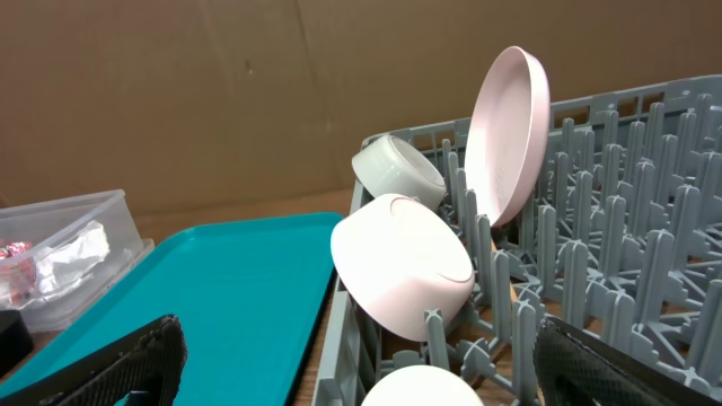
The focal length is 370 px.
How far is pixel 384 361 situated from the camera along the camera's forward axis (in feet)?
0.943

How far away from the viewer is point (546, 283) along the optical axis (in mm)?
324

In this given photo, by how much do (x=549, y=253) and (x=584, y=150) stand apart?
0.211 metres

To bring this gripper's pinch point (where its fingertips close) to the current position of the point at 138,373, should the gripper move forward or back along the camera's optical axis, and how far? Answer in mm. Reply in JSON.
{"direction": "back", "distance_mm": 19}

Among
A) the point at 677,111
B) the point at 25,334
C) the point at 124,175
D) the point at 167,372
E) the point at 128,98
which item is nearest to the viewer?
the point at 167,372

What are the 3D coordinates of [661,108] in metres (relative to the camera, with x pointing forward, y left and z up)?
(0.443, -0.372, 0.113)

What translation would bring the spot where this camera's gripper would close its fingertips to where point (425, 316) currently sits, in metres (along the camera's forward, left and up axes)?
(0.130, -0.042, -0.036)

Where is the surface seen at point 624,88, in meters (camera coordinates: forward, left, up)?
(0.520, -0.383, 0.162)

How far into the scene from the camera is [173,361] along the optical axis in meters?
0.091

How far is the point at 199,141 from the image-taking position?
64.8 cm

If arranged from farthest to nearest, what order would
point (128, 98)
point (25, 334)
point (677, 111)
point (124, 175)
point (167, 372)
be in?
point (124, 175), point (128, 98), point (677, 111), point (25, 334), point (167, 372)

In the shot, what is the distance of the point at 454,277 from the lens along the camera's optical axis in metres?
0.254

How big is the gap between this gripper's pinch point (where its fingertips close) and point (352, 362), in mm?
140

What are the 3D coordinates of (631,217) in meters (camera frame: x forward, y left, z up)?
(0.358, -0.270, -0.015)

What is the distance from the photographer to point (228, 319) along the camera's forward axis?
39.2cm

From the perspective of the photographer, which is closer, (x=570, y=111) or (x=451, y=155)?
(x=451, y=155)

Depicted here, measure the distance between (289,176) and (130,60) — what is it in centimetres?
31.9

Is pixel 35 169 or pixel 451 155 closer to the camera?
pixel 451 155

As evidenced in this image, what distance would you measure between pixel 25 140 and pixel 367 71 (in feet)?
2.219

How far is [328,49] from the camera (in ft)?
1.798

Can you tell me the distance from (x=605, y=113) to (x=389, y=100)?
302 millimetres

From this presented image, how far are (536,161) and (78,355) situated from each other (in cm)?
49.8

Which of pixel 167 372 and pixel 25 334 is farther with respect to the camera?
pixel 25 334

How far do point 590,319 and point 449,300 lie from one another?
0.135 meters

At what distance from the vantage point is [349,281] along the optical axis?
0.248 metres

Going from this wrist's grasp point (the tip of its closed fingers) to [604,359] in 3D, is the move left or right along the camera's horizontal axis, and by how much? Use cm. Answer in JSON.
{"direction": "right", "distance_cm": 4.8}

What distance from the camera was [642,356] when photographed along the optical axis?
24.5 cm
